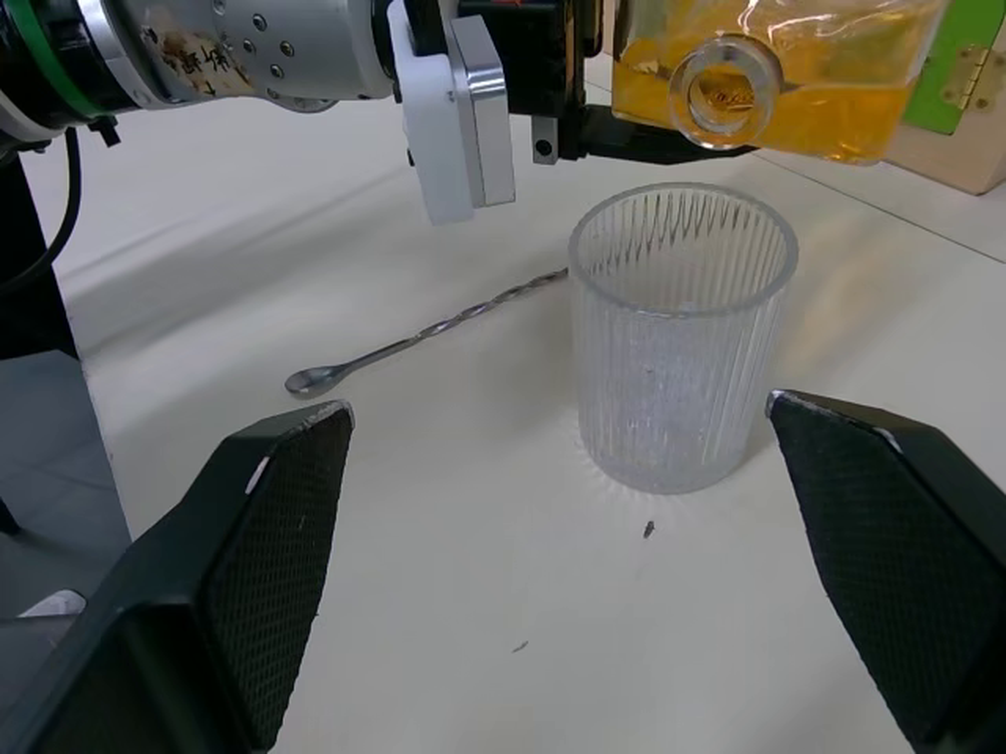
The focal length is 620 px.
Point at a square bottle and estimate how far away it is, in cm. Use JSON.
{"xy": [785, 71], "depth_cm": 15.4}
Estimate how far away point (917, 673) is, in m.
0.069
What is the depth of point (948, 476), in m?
0.068
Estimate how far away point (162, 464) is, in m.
0.272
